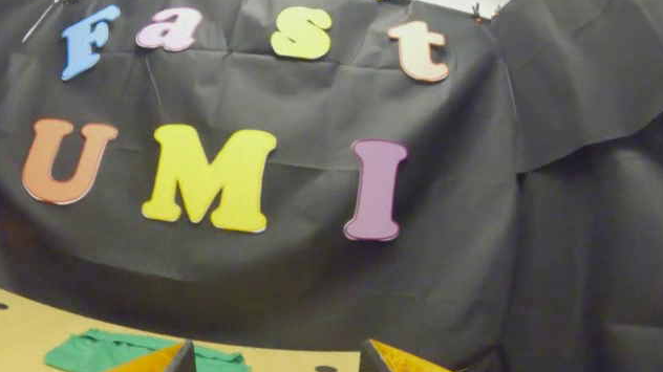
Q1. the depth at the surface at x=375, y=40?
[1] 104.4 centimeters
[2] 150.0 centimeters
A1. 1

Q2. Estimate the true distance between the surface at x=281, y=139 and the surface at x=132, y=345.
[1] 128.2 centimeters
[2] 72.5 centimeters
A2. 2

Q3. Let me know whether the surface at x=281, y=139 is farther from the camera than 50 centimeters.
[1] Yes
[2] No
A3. 1

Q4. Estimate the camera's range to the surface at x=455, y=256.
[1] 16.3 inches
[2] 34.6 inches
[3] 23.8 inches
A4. 2

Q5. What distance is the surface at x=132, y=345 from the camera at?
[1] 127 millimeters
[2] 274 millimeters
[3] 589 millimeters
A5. 3

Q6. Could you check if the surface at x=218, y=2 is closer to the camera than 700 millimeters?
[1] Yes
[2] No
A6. 2

